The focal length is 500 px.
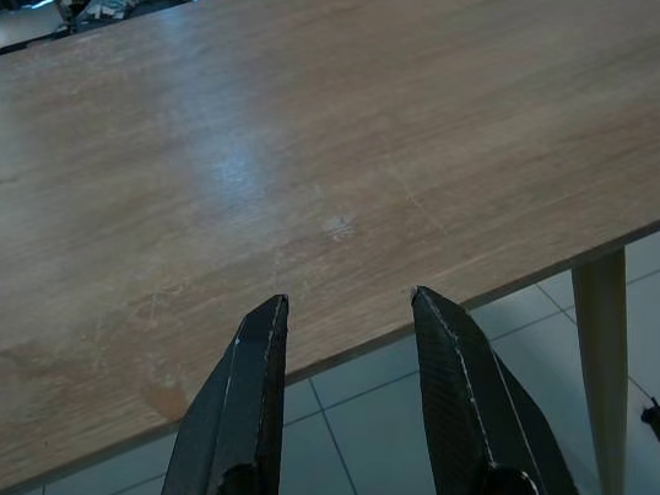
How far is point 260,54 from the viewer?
1.476 feet

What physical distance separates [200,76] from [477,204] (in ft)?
0.95

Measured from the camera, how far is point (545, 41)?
37.0 cm

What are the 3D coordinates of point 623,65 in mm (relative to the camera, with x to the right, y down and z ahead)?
(184, -114, 320)

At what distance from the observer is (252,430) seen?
0.07 metres

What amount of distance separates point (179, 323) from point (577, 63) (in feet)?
0.98

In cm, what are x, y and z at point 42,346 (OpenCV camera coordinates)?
(-12.5, 4.3, 21.4)

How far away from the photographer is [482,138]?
0.28 meters

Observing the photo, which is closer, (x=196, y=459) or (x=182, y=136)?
(x=196, y=459)

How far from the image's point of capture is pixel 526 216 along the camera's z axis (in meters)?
0.23

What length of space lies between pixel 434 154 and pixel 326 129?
7.6 centimetres

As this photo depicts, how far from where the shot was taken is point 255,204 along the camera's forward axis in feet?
0.89

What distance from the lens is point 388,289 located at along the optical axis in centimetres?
21.1

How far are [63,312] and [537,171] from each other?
239 millimetres

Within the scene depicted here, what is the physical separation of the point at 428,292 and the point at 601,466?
717 millimetres

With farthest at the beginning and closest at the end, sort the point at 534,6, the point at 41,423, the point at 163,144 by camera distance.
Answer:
the point at 534,6 → the point at 163,144 → the point at 41,423

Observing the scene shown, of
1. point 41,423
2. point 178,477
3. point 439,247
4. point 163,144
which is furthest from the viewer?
point 163,144

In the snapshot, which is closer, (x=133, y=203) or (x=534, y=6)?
(x=133, y=203)

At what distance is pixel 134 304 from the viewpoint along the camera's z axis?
22.6 cm

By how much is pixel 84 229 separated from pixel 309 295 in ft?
0.48

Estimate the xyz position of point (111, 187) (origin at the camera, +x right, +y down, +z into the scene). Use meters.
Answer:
(-0.136, -0.037, 0.309)

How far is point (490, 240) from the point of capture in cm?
22.4
